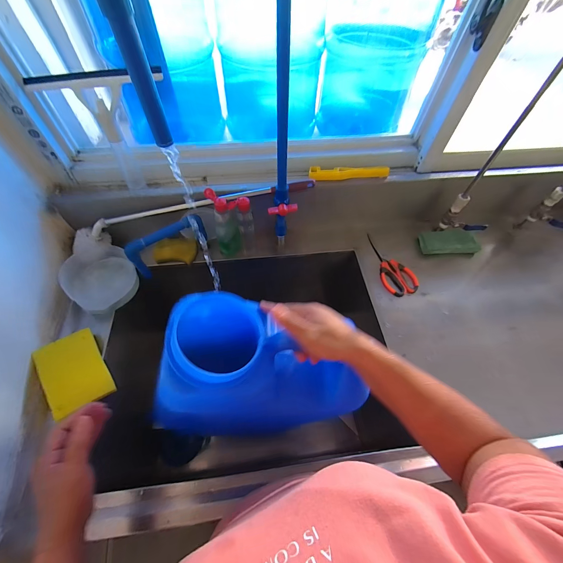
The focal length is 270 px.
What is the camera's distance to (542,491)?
0.206 m

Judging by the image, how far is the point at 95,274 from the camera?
624mm

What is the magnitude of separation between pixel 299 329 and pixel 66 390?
1.510ft

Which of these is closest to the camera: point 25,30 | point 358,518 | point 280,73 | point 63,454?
point 358,518

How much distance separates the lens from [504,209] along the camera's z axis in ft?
2.647

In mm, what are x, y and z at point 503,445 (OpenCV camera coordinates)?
(239, 177, 287)

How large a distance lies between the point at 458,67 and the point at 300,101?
1.158 feet

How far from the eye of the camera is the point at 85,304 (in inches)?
22.57

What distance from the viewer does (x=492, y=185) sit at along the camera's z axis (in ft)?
2.654

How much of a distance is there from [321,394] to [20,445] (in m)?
0.516

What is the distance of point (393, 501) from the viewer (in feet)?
0.690

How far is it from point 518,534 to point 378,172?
662 mm

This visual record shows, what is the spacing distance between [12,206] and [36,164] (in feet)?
0.528

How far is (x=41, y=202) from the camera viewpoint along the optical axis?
592 mm

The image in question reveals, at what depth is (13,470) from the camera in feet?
1.422

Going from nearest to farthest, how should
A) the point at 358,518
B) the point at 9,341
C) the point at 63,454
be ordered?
the point at 358,518, the point at 63,454, the point at 9,341

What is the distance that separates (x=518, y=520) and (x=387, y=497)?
0.082 meters

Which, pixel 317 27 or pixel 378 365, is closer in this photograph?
pixel 378 365

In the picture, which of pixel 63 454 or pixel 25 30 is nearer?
pixel 63 454

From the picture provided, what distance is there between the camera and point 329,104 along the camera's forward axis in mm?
770

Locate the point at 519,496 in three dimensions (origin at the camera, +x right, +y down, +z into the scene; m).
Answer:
(0.184, 0.166, 0.206)

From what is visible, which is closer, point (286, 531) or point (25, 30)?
point (286, 531)

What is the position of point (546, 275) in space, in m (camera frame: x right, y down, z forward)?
(0.743, -0.018, 0.747)
